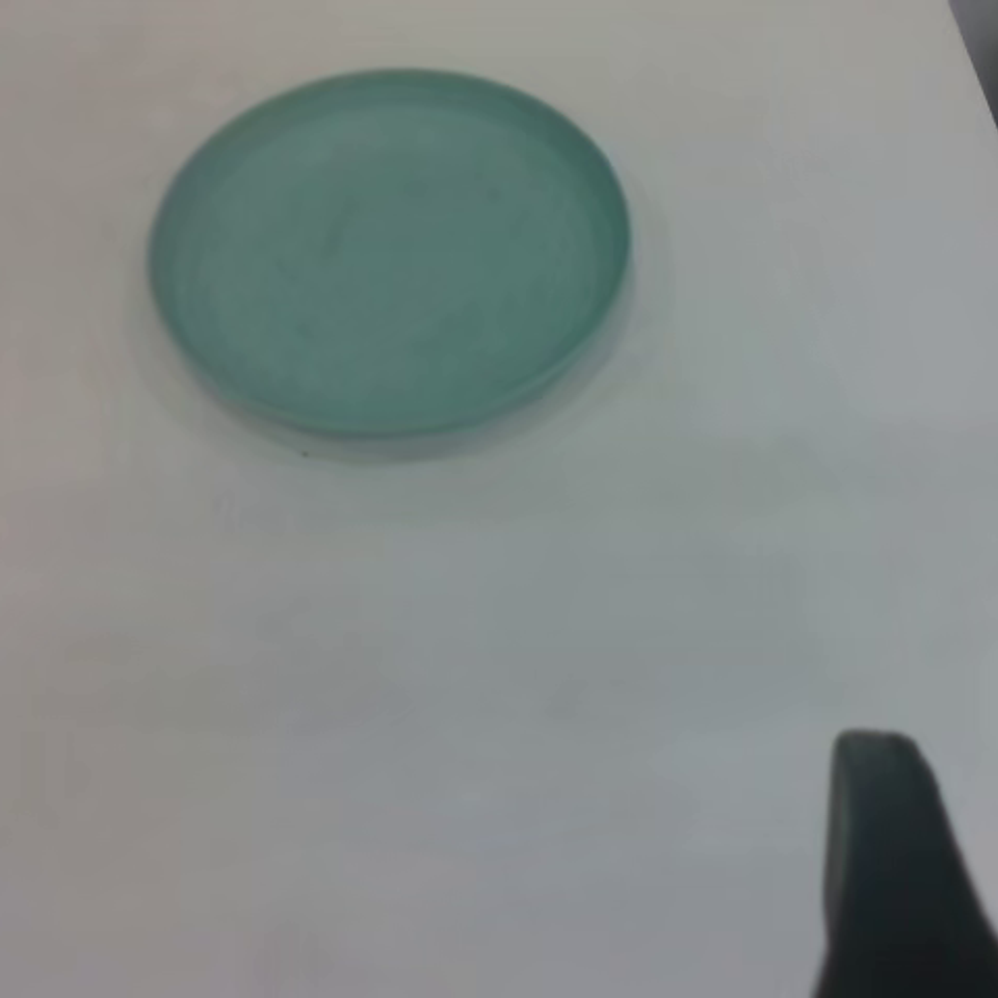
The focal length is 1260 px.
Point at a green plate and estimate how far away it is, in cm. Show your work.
Location: (389, 250)
Edge pixels: (148, 253), (628, 253)
Apparent span = 628 - 148 = 480 px
Physical span ~ 20.6 cm
Depth = focal length * physical span / apparent span = 1260 * 20.6 / 480 = 54.1 cm
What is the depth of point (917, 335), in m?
0.547
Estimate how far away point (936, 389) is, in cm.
53.2
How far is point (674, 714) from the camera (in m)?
0.459
